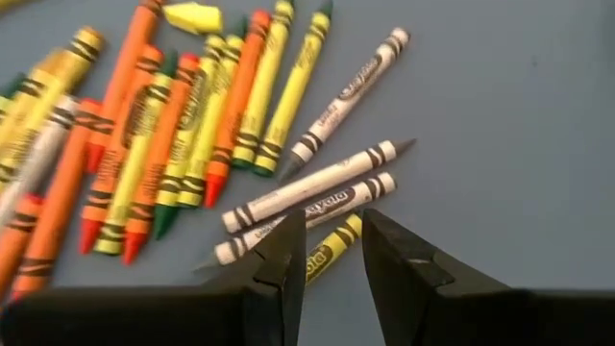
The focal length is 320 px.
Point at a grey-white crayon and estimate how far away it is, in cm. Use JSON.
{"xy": [314, 137], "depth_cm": 13.4}
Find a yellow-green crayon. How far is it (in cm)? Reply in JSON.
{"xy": [328, 251], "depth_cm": 12.6}
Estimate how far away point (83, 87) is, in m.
0.14
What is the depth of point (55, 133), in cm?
13.0
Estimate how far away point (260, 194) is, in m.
0.13
